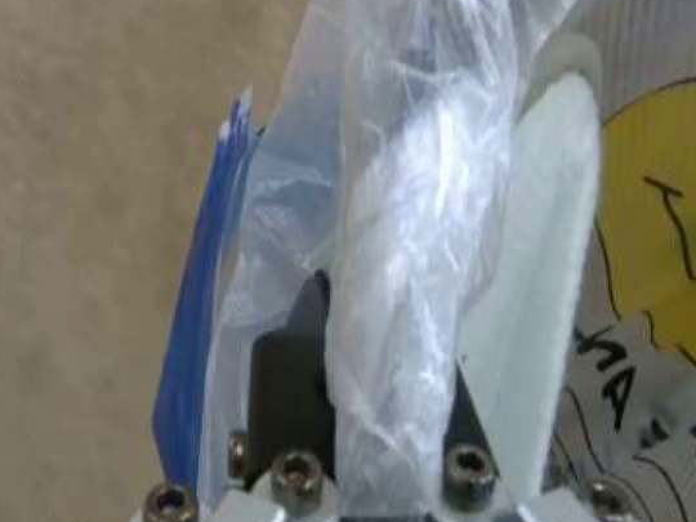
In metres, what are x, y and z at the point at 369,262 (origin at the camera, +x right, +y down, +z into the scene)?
(0.003, 0.000, 0.102)

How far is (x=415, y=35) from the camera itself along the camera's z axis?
109 millimetres

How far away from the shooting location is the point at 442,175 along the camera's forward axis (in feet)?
0.345

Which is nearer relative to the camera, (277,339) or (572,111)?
(277,339)

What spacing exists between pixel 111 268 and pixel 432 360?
384 mm

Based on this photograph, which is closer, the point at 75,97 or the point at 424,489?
the point at 424,489

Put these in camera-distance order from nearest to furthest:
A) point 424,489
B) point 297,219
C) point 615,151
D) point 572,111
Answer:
point 424,489 < point 297,219 < point 572,111 < point 615,151

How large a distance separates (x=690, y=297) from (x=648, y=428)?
0.046 meters

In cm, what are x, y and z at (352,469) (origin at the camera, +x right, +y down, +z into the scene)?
(0.1, 2.5, 9.9)

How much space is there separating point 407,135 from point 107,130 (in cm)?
42.3

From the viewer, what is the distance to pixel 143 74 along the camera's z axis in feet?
1.660

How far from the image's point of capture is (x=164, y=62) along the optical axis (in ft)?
1.697

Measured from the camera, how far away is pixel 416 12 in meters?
0.109

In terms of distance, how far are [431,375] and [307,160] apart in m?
0.066

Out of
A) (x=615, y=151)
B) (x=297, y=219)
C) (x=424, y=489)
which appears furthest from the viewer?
(x=615, y=151)

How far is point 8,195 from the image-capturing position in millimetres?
432

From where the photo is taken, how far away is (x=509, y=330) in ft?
0.562

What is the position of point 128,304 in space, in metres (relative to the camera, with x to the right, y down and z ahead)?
(-0.155, 0.023, 0.435)

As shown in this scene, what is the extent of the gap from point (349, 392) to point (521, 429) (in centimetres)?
8.1

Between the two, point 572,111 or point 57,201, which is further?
point 57,201

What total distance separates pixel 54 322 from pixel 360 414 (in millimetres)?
372

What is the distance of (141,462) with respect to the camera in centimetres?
40.0

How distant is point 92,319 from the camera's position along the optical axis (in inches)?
16.65
